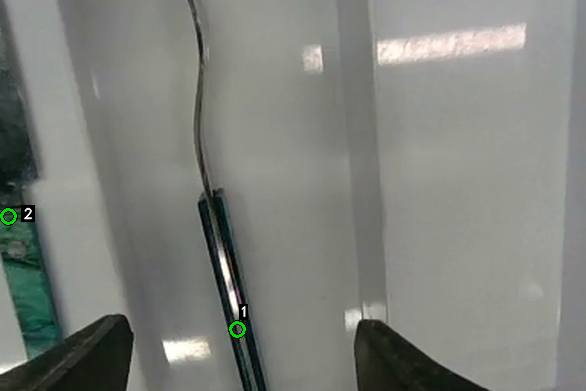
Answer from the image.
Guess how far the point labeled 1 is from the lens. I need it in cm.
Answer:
around 20.8 centimetres
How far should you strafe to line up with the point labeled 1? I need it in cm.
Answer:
0.4 centimetres left
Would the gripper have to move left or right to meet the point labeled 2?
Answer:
left
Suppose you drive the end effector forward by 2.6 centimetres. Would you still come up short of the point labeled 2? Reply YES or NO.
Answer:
YES
